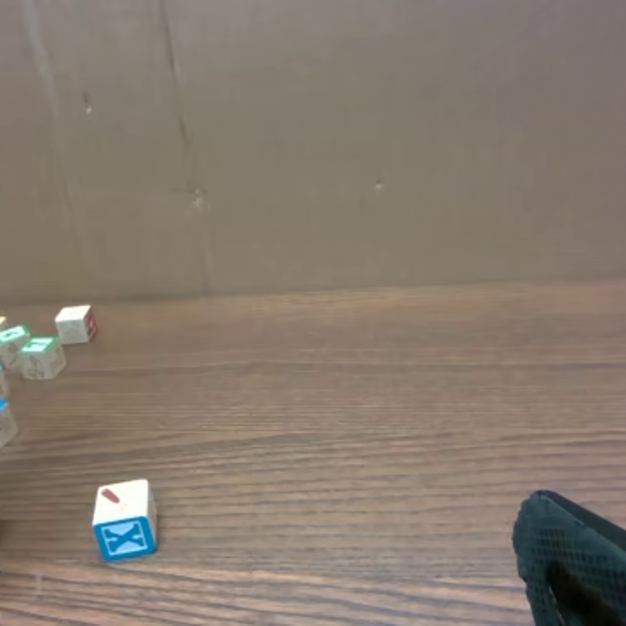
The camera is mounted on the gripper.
Relative move from jaws to the cubes at (126, 522) (centimeters)?
6.9 centimeters to the left / 16.6 centimeters down / 16.4 centimeters forward
